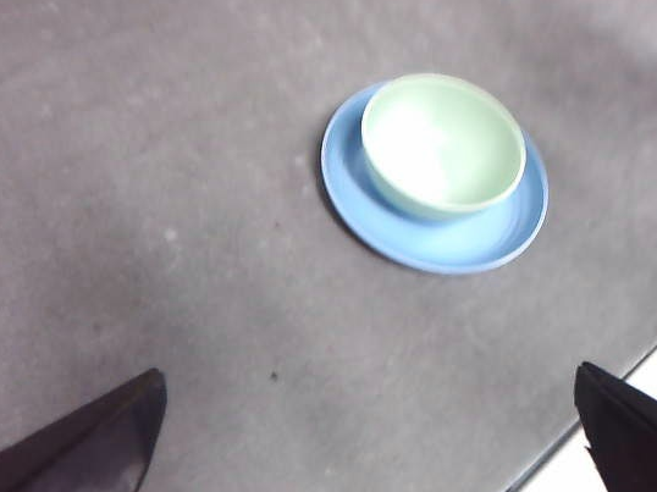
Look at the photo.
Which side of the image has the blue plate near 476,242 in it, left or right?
right
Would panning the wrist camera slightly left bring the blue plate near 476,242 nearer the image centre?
no
